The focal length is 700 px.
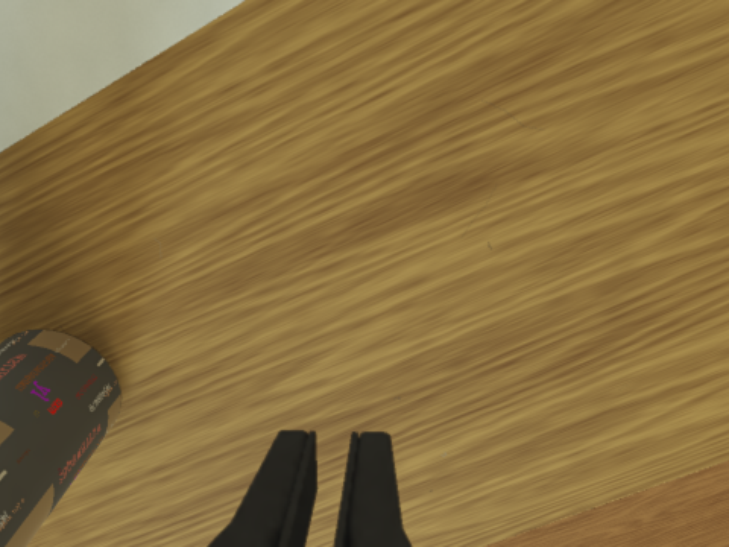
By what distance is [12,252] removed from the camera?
0.269m

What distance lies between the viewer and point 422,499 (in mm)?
298

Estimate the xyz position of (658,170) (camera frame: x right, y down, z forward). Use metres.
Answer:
(0.102, -0.036, 0.239)

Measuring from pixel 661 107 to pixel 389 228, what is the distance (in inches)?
4.02

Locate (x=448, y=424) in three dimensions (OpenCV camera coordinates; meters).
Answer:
(0.034, 0.061, 0.283)

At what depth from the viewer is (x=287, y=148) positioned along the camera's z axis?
0.808 ft

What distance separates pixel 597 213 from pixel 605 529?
4.202 feet

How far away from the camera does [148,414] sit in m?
0.292

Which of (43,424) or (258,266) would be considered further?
(258,266)

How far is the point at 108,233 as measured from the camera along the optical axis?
10.36 inches

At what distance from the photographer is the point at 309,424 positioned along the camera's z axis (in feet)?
0.944

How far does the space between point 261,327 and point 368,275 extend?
4.7 centimetres

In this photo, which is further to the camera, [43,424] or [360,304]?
[360,304]

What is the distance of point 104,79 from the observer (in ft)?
0.787

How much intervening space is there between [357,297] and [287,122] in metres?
0.069

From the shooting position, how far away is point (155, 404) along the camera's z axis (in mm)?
290

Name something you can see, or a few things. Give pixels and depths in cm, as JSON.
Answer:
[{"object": "can", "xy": [12, 438], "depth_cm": 22.3}]
